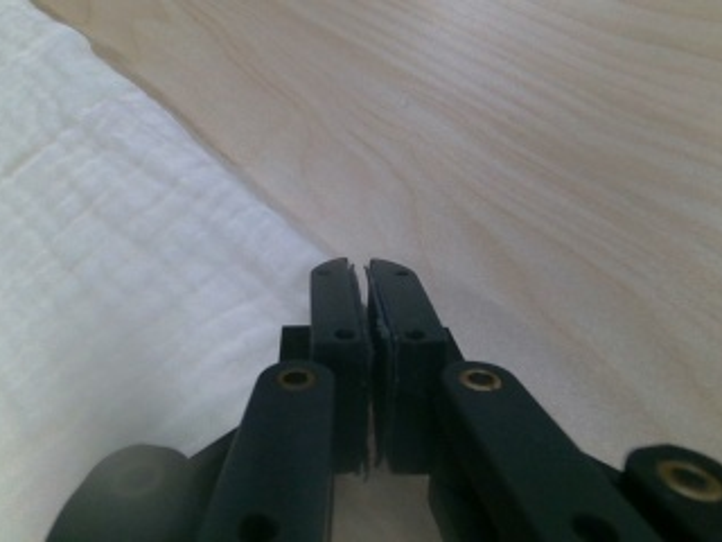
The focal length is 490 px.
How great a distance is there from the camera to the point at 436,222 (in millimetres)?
127

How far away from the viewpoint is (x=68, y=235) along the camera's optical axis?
13.4 cm

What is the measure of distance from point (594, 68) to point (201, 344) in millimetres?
134

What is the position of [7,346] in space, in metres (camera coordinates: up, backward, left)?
(-0.020, -0.119, 0.092)

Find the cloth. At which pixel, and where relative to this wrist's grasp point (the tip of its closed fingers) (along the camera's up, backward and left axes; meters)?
(7,226), offset (0.020, -0.025, 0.105)

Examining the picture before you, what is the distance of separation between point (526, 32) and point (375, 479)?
0.14m

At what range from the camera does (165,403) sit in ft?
0.30

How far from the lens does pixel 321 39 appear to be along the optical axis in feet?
0.55

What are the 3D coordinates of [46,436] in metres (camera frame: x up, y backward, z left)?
(-0.039, -0.107, 0.073)

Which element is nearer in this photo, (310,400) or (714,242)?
(310,400)

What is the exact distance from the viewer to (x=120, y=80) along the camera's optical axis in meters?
0.17

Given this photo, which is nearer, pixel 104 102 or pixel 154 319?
pixel 154 319

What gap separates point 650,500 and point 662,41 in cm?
14.3

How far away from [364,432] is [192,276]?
69 mm

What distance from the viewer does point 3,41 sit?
0.604ft

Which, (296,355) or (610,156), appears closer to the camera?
(296,355)

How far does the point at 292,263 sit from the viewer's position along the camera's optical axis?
0.409ft

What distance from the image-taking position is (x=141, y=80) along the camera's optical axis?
0.17 metres
